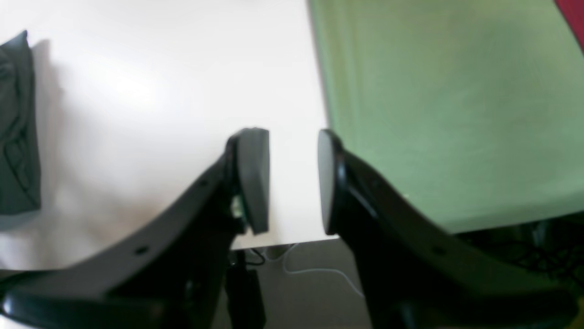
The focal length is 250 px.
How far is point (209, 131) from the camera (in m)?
0.226
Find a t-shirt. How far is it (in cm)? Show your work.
Pixel: (16, 127)
Endpoints: (20, 33), (20, 224)
Size in pixels = 224 - 33 = 191 px
Actual size ≈ 20.7 cm
Distance = focal length × actual size / size in pixels = 250 × 20.7 / 191 = 27.1 cm
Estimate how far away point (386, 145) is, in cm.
20.1
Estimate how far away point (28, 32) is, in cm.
27.1
